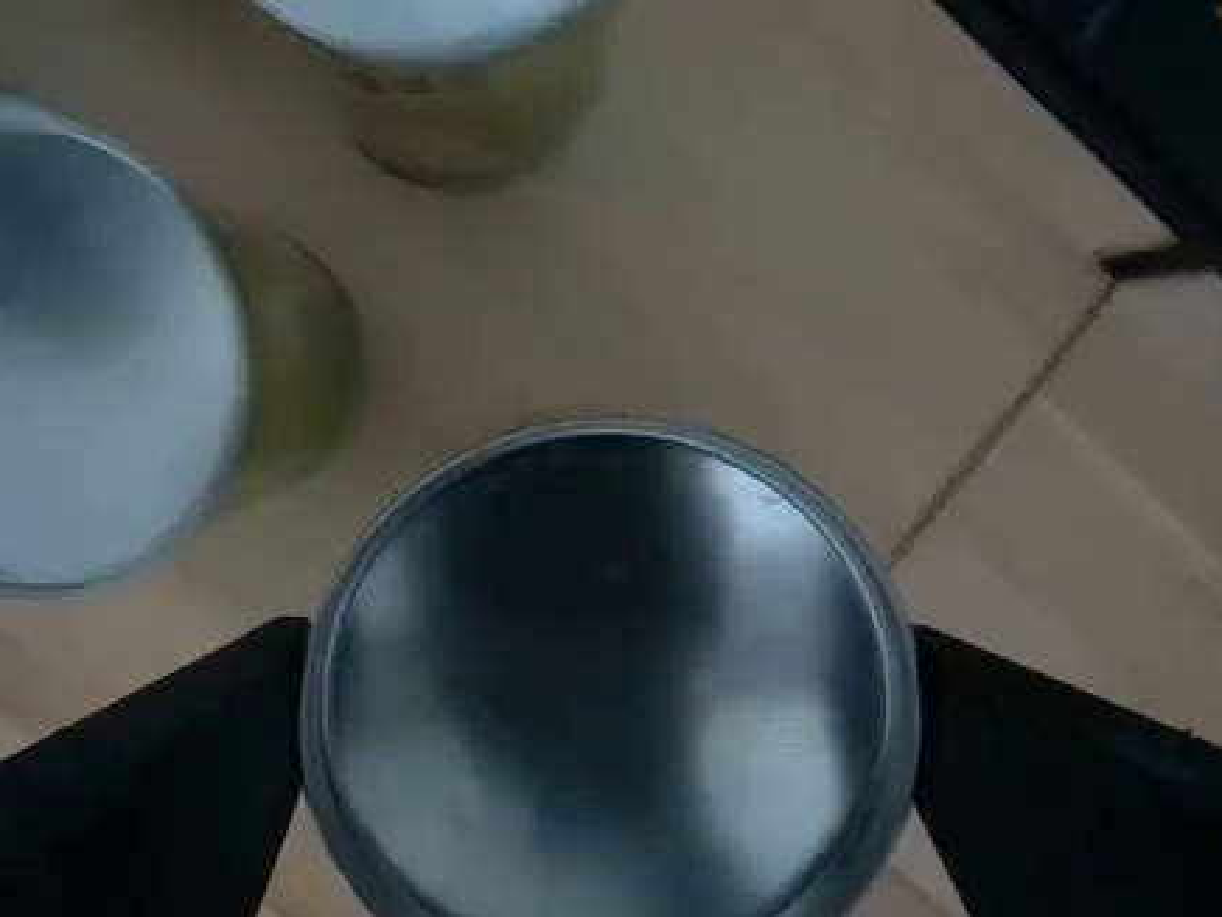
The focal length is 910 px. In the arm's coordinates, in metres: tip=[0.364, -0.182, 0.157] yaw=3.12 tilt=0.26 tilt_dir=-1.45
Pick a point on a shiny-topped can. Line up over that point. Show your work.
Shiny-topped can: pixel (609, 696)
Going straight down, the gripper lands at: (622, 671)
Gap right in the image: about -0.002 m
Gap up in the image: about 0.002 m
Image right, in the arm's axes = (cos(yaw), sin(yaw)) = (cos(3.12), sin(3.12)) = (-1.000, 0.022)
Image up, in the arm's axes = (-sin(yaw), cos(yaw)) = (-0.022, -1.000)
Move = gap right * image right + gap up * image up = -0.002 * (-1.000, 0.022) + 0.002 * (-0.022, -1.000) = (0.002, -0.002) m
Goal = tip + move = (0.364, -0.182) + (0.002, -0.002) = (0.366, -0.184) m
Distance to move = sqrt(0.002^2 + (-0.002)^2) = 0.003 m
Already lined up (within 0.02 m)? 0.003 < 0.02, so yes
